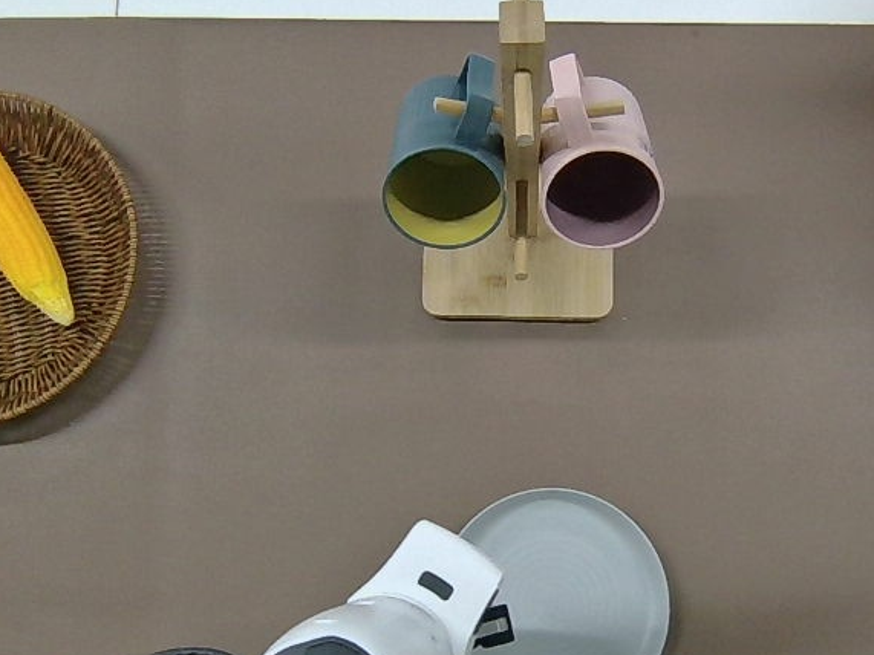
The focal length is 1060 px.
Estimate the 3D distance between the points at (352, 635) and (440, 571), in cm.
13.3
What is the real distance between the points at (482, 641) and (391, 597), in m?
0.152
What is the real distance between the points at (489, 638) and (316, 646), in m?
0.273
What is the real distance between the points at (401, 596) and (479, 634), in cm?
12.8
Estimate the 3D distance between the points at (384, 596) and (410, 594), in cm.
1.8
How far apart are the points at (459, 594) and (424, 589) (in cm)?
2.1
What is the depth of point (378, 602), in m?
0.607
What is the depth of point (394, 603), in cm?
60.8
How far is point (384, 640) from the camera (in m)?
0.520
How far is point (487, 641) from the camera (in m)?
0.757
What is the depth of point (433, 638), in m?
0.602
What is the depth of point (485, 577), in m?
0.640
